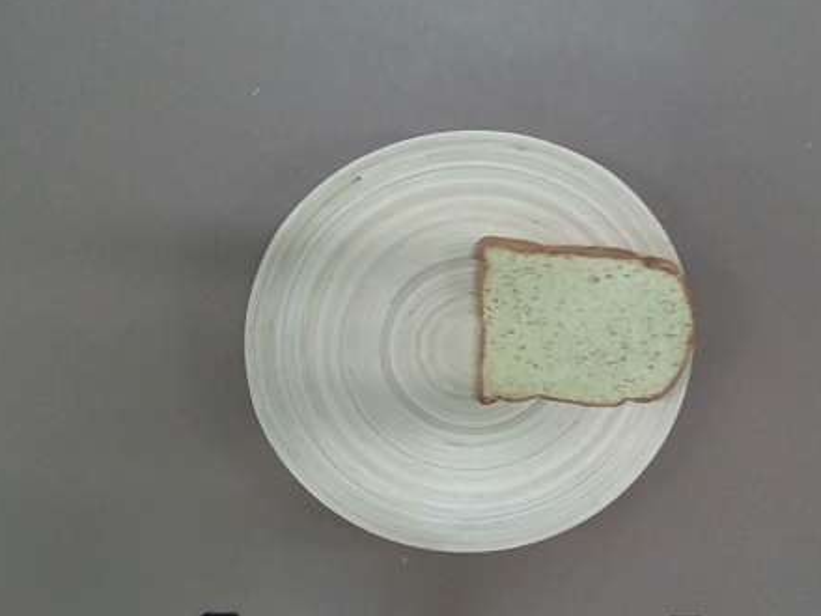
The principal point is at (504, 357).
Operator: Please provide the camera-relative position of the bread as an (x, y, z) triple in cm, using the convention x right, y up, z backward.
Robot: 5.2, 2.2, -48.2
